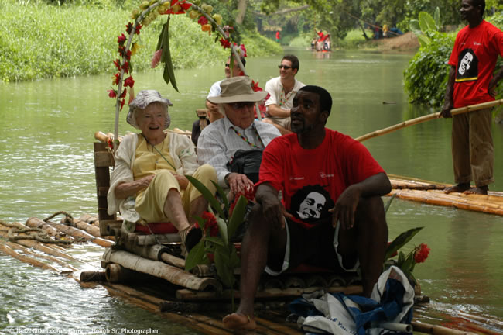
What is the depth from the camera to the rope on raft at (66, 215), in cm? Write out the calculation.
Opposite edges: (43, 219), (73, 223)
Physical span parallel to the image plane ≈ 24.2 cm
Span in the image = √((73 - 43)² + (223 - 219)²) = 30 px
Focal length ≈ 1420 px
Depth = focal length · physical span / span in the image = 1420 · 24.2 / 30 = 1145.5 cm
